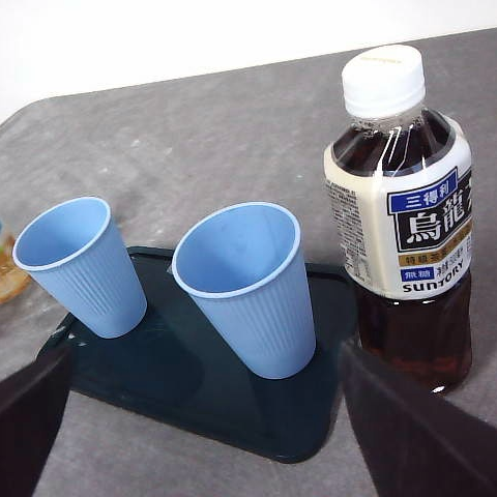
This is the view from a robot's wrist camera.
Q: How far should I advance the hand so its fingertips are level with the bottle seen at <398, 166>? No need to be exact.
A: 8 centimetres
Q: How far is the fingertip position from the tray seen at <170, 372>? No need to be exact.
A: 25 centimetres
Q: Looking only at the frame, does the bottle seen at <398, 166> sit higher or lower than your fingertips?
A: higher
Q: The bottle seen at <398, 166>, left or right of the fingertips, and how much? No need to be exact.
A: 8 centimetres right
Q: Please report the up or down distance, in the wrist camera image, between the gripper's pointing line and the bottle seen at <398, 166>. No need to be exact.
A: 3 centimetres up
